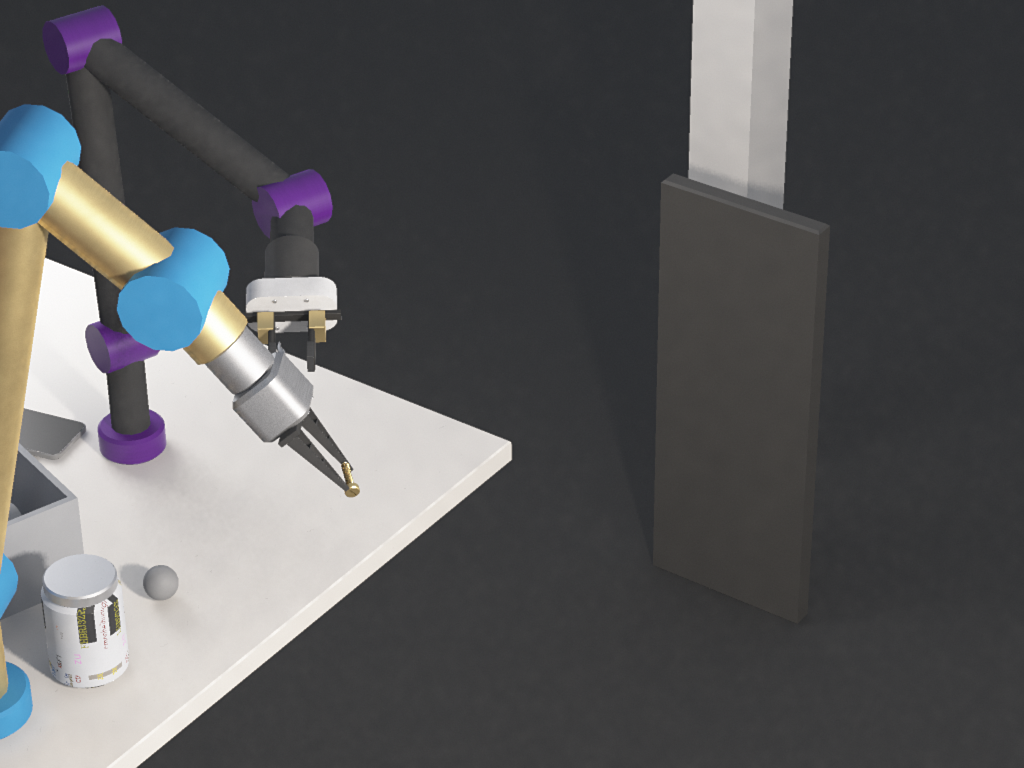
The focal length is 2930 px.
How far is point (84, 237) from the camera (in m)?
2.743
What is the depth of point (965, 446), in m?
5.054
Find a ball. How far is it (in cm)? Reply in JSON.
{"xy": [160, 582], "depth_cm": 328.4}
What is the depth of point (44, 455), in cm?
354.0
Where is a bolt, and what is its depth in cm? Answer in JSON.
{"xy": [352, 486], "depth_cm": 285.5}
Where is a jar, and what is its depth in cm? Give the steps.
Pixel: (84, 621)
Edges: (77, 554), (92, 687)
Apparent span = √((92 - 77)² + (687 - 554)²) = 134 px
Actual span ≈ 14.5 cm
Distance = focal length · actual span / apparent span = 2930 · 14.5 / 134 = 317.1 cm
